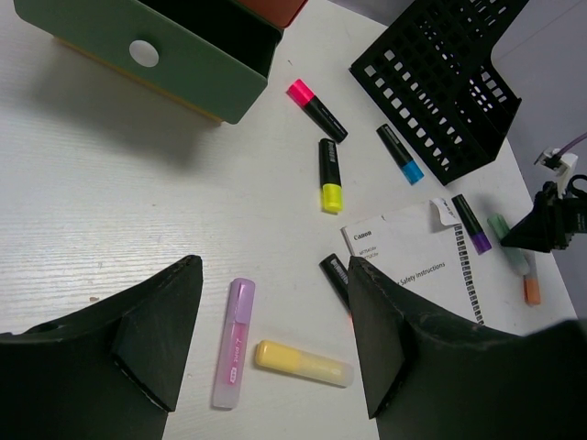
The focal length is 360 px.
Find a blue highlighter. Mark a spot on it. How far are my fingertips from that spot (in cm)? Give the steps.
Where the fingertips would meet: at (273, 264), depth ~ 14.9 cm
Blue highlighter: at (396, 148), depth ~ 56.6 cm
Forward = object depth - fingertip depth = 56.6 - 14.9 = 41.7 cm
Right of the fingertips ~ 17.9 cm
Down from the fingertips ~ -13.4 cm
Straight-line distance = sqrt(forward**2 + right**2 + down**2) = sqrt(41.7**2 + 17.9**2 + (-13.4)**2) = 47.3 cm
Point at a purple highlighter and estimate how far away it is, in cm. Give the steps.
Pixel: (473, 228)
Opposite edges: (457, 195), (485, 251)
Size in the image = sqrt((485 - 457)**2 + (251 - 195)**2) = 63 px
Real size ~ 10.4 cm
Distance from the camera = focal length * real size / size in the image = 360 * 10.4 / 63 = 59.4 cm
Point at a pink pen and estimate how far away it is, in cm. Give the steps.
Pixel: (233, 348)
Opposite edges: (224, 408), (244, 278)
Size in the image = sqrt((244 - 224)**2 + (408 - 278)**2) = 132 px
Real size ~ 11.7 cm
Distance from the camera = focal length * real size / size in the image = 360 * 11.7 / 132 = 31.9 cm
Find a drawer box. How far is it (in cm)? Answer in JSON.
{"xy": [221, 82], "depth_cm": 29.7}
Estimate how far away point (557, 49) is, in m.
0.79
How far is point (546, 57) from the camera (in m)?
0.81
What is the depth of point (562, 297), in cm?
70.3
